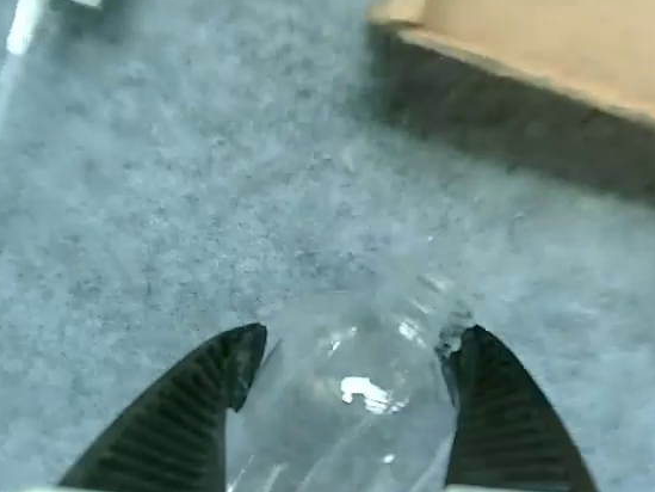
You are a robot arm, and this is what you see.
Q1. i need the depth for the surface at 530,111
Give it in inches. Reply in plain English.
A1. I'd estimate 5.1in.

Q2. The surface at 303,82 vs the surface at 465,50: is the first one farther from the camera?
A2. Yes

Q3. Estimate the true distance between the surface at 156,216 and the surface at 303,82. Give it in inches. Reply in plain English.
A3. Straight line: 2.1in.

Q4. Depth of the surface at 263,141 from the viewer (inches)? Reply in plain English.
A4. About 5.3in from the camera.

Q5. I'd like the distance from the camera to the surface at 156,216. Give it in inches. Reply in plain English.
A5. Roughly 5.7in.

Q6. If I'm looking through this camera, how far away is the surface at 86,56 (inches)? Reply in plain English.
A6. The depth is 5.0in.

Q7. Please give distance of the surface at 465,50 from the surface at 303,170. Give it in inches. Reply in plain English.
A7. ~2.4in

